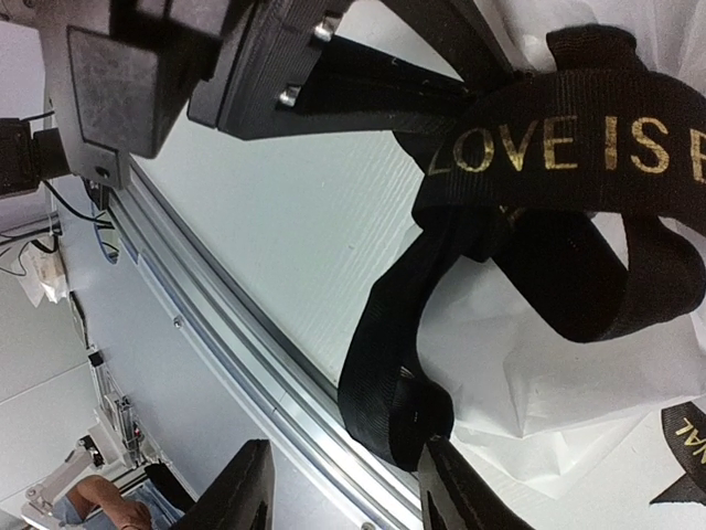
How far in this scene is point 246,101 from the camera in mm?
76

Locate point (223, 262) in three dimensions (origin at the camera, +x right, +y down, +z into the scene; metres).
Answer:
(-0.092, -0.003, 0.279)

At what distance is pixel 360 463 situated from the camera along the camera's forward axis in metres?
0.237

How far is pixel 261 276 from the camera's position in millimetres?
255

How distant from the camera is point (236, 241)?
261mm

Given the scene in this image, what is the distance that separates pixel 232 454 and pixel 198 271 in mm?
214

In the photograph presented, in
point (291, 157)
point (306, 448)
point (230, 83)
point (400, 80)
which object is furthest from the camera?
point (306, 448)

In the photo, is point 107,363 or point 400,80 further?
point 107,363

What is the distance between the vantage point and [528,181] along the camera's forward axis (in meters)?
0.073

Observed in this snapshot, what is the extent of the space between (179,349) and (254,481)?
1.040ft

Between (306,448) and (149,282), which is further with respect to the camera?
(149,282)

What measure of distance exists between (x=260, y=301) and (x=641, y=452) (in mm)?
251

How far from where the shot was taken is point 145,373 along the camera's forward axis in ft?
1.551

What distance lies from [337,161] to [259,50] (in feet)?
0.419

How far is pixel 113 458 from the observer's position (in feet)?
2.375

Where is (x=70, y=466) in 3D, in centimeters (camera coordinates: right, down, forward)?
(-67.0, 48.9, 66.9)

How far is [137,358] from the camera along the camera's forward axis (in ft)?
1.546

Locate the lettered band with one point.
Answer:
(551, 155)
